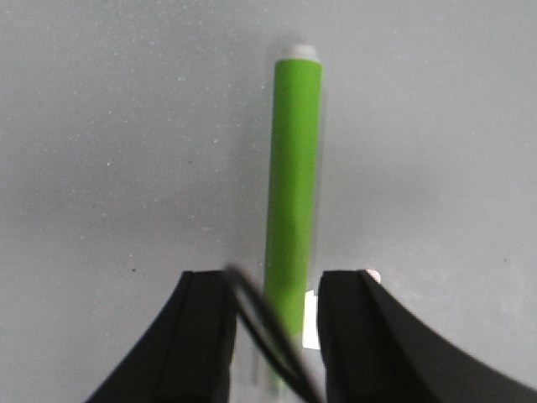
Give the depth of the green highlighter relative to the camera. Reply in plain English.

130 mm.

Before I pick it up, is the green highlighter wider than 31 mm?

No

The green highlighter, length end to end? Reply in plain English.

It's 97 mm long.

